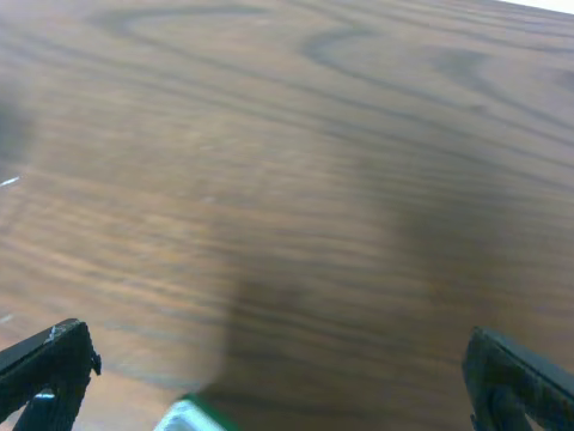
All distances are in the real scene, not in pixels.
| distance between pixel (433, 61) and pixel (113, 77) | 20.2 centimetres |
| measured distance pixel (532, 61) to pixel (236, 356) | 26.2 centimetres |
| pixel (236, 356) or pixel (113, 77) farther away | pixel (113, 77) |
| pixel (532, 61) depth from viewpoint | 25.9 centimetres |
